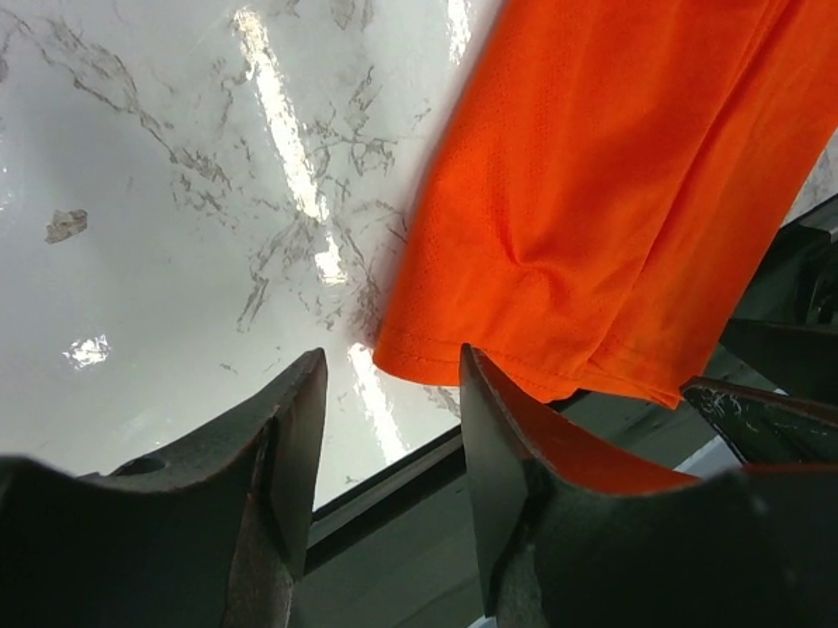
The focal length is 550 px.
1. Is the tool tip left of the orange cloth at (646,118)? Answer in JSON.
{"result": true}
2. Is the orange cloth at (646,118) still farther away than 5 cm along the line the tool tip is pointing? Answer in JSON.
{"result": true}
